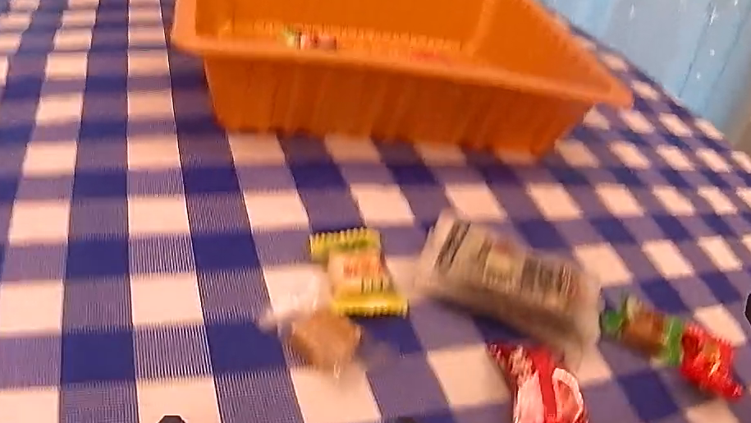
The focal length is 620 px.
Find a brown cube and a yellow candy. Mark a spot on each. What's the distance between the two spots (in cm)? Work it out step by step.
Brown cube: at (325, 340), depth ~ 22.8 cm
Yellow candy: at (362, 278), depth ~ 25.4 cm
Difference across the image ~ 2.8 cm
Depth difference = 25.4 - 22.8 = 2.6 cm
Total distance = sqrt(difference across the image**2 + depth difference**2) = sqrt(2.8**2 + 2.6**2) = 3.8 cm
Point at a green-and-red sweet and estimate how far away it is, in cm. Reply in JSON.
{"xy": [674, 340], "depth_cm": 24.5}
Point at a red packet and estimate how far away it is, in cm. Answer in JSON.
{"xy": [547, 397], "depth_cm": 21.4}
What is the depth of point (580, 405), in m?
0.213
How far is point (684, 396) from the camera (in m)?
0.238
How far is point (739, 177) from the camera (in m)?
0.417
